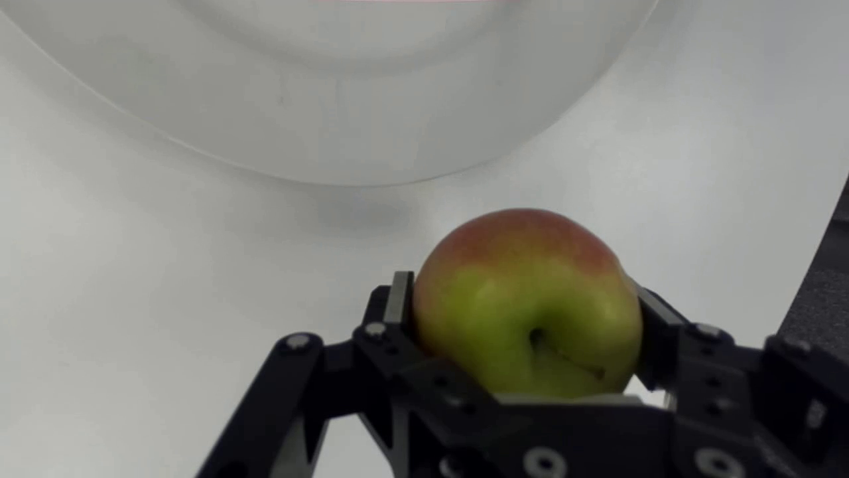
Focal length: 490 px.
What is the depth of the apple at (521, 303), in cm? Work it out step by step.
Real size ≈ 6.1 cm
Endpoints: (414, 303), (639, 303)
Size in the image = 639 - 414 = 225 px
Distance = focal length * real size / size in the image = 490 * 6.1 / 225 = 13.3 cm
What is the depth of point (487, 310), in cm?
12.4
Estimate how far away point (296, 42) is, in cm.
18.8
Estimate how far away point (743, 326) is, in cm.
27.0
